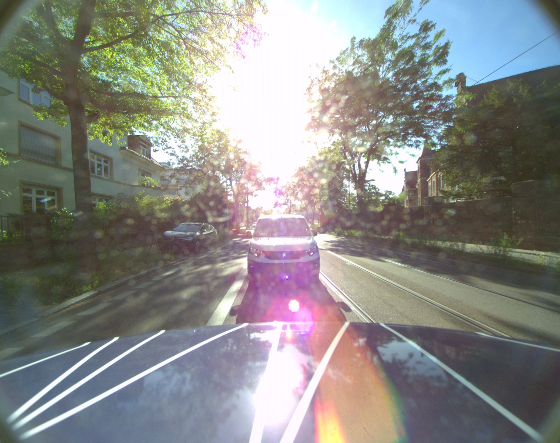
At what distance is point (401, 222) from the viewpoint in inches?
624

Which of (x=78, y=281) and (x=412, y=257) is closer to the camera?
(x=78, y=281)

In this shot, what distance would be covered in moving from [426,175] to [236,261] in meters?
64.6

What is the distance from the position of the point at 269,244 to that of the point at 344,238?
14.3m

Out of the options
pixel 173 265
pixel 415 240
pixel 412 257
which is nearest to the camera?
pixel 173 265

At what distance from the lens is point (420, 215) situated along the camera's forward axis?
1376 cm

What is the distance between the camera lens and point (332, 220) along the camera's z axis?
113ft

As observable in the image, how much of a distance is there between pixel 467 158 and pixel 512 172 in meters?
3.19

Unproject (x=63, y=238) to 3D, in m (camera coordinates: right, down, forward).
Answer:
(-9.87, 0.69, 8.90)

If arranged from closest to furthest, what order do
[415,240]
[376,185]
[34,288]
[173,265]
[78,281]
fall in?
1. [34,288]
2. [78,281]
3. [173,265]
4. [415,240]
5. [376,185]

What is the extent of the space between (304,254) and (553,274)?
21.5 ft

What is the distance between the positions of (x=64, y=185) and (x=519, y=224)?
24.3 metres

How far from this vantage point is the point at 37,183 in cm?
1114

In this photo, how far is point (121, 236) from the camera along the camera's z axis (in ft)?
35.7

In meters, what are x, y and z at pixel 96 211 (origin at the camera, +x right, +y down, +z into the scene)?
(-12.03, -0.77, 12.83)

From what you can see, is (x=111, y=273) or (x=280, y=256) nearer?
(x=280, y=256)

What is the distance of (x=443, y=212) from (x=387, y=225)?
5.74 metres

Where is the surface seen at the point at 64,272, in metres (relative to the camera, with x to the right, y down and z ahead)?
(-7.30, 1.63, 6.64)

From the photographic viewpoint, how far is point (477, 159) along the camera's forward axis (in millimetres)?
14190

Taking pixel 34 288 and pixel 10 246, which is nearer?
pixel 34 288

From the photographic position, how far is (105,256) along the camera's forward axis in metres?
6.26

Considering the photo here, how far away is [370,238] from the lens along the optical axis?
14.5 m

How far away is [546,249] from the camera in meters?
7.43
